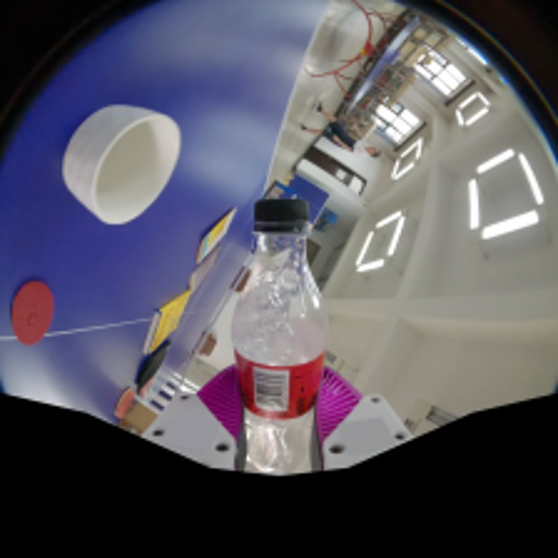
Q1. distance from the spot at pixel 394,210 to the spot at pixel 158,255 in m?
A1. Approximately 7.62 metres

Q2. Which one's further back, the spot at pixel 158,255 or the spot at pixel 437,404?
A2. The spot at pixel 437,404

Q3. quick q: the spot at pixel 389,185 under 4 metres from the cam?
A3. No

